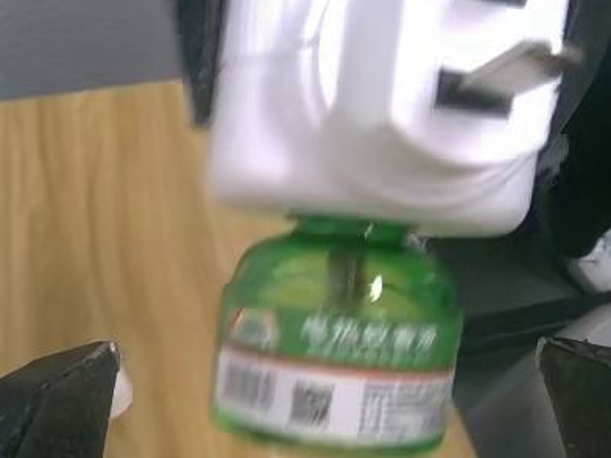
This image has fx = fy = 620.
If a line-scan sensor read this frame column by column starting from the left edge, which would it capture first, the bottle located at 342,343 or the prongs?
the bottle

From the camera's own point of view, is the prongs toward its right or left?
right

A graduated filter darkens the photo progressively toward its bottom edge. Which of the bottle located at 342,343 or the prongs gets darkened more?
the bottle

